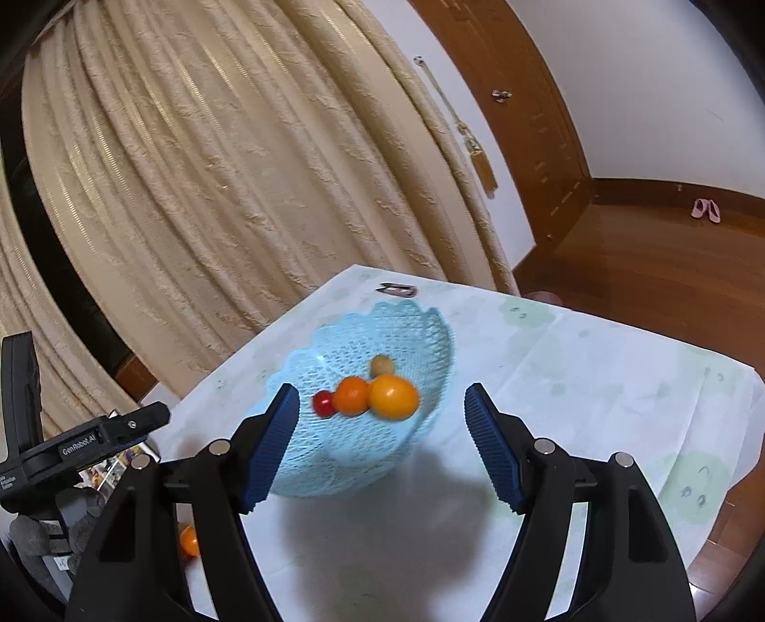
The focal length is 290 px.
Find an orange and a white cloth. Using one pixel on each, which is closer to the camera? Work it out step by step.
Orange: at (394, 398), depth: about 23.5 cm
White cloth: at (420, 545), depth: about 14.5 cm
Compare the depths: 14.5 < 23.5
Closer to the camera: white cloth
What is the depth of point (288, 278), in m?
0.773
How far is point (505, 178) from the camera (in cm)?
120.8
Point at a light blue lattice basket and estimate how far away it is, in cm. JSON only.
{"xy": [335, 454], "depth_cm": 24.7}
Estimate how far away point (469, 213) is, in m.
0.938
